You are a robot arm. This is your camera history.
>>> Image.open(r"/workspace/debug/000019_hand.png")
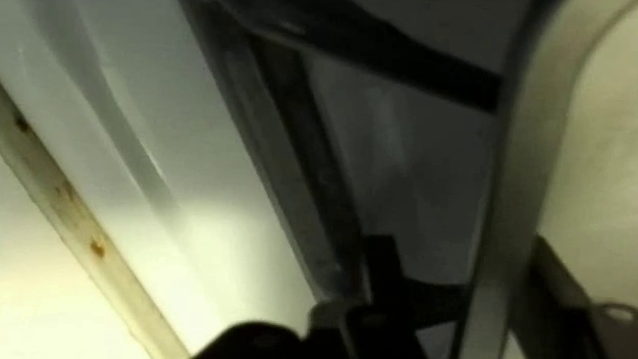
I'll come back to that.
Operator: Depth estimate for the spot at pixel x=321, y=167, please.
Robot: around 7.3 inches
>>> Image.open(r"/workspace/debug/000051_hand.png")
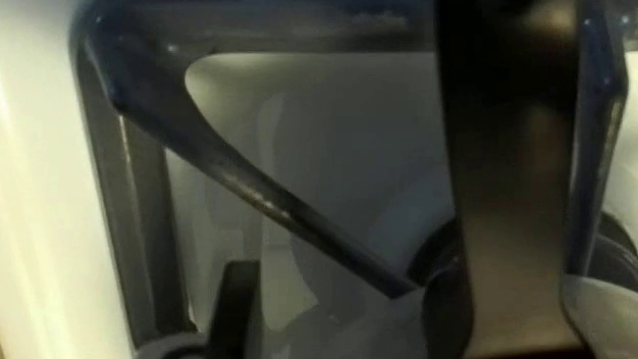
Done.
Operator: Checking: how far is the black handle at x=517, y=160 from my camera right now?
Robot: around 4.8 inches
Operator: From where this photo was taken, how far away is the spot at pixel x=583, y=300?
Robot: around 6.6 inches
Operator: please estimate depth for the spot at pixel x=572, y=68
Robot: around 4.4 inches
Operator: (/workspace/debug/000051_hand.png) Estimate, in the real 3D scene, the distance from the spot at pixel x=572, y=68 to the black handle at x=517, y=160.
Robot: around 0.7 inches
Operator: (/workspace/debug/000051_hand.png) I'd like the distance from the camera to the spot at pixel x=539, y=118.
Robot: around 4.6 inches
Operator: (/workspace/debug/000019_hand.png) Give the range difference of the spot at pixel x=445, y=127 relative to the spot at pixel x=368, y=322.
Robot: around 2.1 inches
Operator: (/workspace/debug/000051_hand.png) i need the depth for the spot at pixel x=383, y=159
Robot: around 9.1 inches
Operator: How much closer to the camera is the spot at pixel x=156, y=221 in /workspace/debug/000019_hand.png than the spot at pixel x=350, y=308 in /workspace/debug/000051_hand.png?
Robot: 2.9 inches
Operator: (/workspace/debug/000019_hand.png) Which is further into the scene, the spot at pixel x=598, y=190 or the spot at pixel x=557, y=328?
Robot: the spot at pixel x=598, y=190
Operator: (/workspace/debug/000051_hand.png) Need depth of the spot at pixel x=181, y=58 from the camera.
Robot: around 7.3 inches
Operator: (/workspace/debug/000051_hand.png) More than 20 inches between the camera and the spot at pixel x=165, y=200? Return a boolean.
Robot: false
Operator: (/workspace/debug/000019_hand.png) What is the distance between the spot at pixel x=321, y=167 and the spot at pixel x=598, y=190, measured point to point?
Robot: around 2.7 inches
